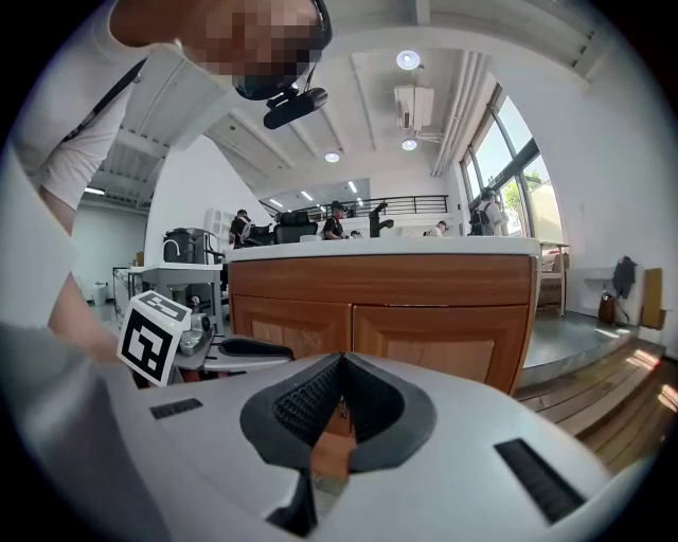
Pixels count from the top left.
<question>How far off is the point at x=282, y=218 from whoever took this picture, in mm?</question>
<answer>1831 millimetres</answer>
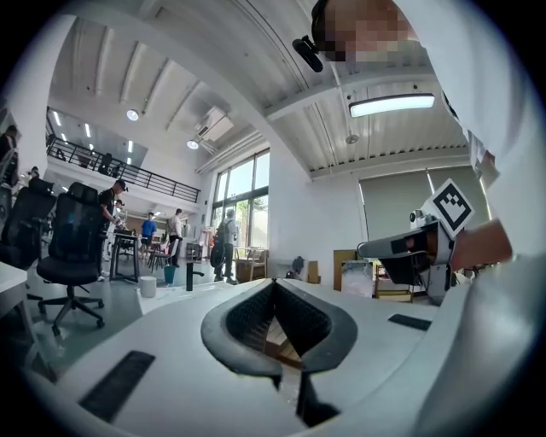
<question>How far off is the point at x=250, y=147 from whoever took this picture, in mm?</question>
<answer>2941 millimetres</answer>
